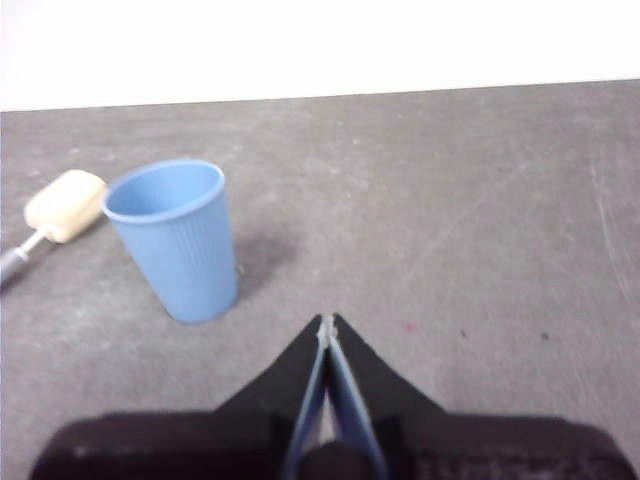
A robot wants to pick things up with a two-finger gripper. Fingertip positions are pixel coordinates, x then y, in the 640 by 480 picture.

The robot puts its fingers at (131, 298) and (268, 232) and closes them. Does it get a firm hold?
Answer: No

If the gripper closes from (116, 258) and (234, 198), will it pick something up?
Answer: Yes

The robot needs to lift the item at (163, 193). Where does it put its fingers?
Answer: [[109, 246], [240, 204]]

